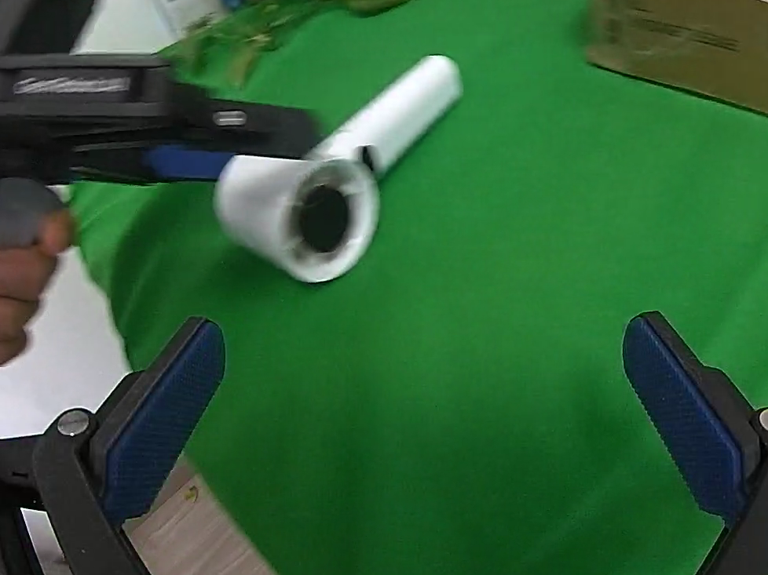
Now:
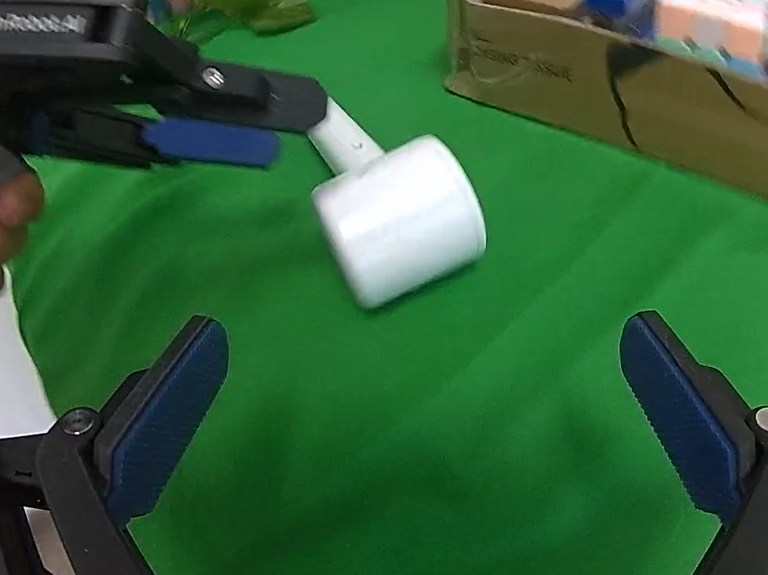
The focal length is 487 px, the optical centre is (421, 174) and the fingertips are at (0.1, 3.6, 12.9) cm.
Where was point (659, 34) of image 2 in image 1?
out of view
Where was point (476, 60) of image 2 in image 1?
[629, 31]
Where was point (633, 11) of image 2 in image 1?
out of view
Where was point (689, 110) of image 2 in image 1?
out of view
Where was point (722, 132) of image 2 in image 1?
out of view
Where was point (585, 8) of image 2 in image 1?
out of view
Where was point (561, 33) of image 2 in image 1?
[730, 3]
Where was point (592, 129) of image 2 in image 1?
[751, 102]
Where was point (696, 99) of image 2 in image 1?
out of view
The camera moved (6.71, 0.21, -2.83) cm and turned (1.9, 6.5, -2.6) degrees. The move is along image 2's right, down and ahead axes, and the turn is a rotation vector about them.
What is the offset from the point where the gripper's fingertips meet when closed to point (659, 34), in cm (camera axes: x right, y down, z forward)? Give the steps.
Same point in image 1: out of view, so can't triangulate
Depth by eye ≈ 24.0 cm
Right of the camera ≈ 13.2 cm
Down from the camera ≈ -7.9 cm
Offset = (right, down, depth) - fingertips = (13.2, -7.9, 24.0) - (0.1, 3.6, 12.9) = (13.1, -11.5, 11.1) cm
Between the fingers? no
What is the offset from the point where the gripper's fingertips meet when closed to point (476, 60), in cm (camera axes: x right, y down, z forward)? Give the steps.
Same point in image 1: (629, 31)
Lens distortion: too large to triangulate
Depth by eye ≈ 33.8 cm
Right of the camera ≈ 3.9 cm
Down from the camera ≈ -8.2 cm
Offset = (right, down, depth) - fingertips = (3.9, -8.2, 33.8) - (0.1, 3.6, 12.9) = (3.8, -11.8, 20.9) cm
Between the fingers? no
